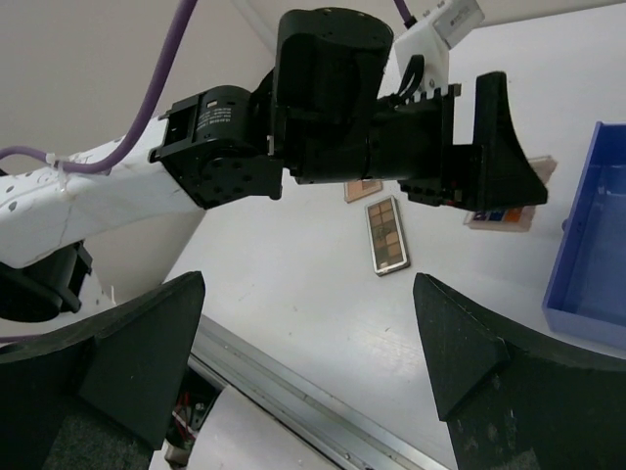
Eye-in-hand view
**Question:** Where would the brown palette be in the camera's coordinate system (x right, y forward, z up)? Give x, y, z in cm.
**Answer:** (9.7, 58.5, -0.5)

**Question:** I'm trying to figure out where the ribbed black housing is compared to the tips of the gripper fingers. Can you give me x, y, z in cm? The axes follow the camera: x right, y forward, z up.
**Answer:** (8.7, 13.6, 8.9)

